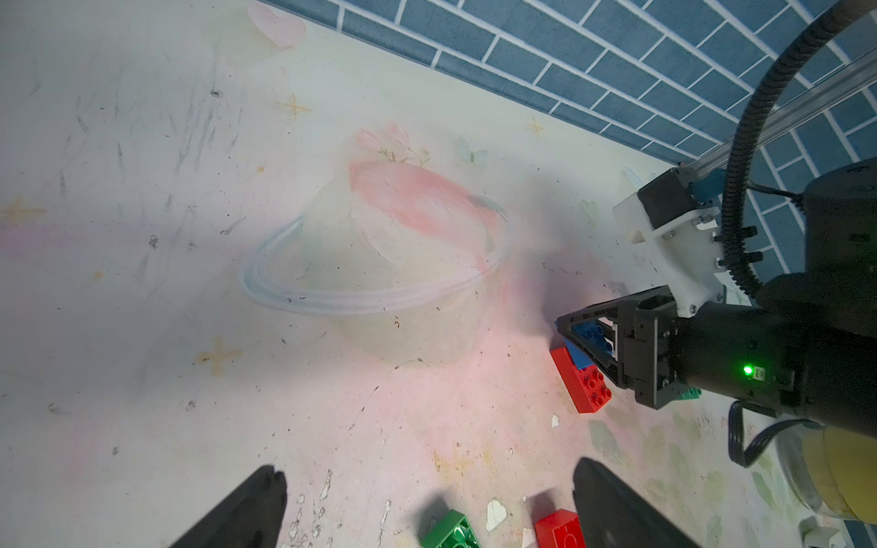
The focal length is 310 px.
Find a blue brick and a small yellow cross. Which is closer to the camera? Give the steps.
Blue brick: at (370, 31), depth: about 36.4 cm
Small yellow cross: at (205, 356), depth: about 19.5 cm
Depths: 19.5 < 36.4
Closer to the camera: small yellow cross
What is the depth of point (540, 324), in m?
0.322
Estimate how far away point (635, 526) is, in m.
0.063
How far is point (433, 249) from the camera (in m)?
0.295
